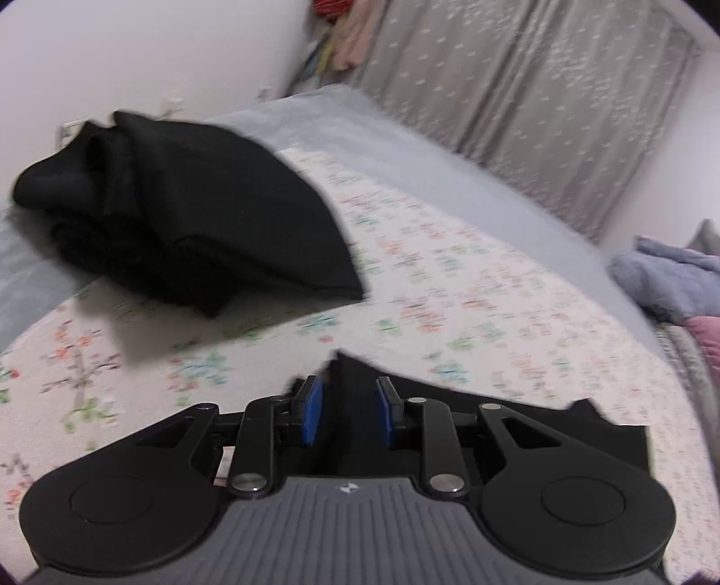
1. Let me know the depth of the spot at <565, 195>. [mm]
Approx. 1875 millimetres.
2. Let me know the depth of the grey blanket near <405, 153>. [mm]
Approx. 806 millimetres.
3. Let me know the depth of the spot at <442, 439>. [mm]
Approx. 76 millimetres.
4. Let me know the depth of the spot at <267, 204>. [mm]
Approx. 248 millimetres.
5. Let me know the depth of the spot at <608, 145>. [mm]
Approx. 1564 millimetres.
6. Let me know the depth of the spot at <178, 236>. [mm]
Approx. 151 millimetres.
